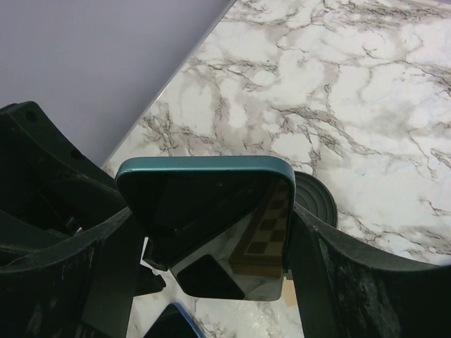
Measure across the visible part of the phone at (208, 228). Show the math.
Real size: about 6.6 cm
Edge pixels: (144, 228), (289, 228)
Size in the image = 289 - 144 = 145 px
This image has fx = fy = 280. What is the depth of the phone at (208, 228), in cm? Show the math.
Distance from the camera = focal length * real size / size in the image = 280 * 6.6 / 145 = 12.7 cm
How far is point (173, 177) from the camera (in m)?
0.104
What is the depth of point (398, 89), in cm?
34.2
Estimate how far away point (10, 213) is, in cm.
14.8
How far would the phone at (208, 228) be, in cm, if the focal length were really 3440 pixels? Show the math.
Distance from the camera = focal length * real size / size in the image = 3440 * 6.6 / 145 = 156.6 cm
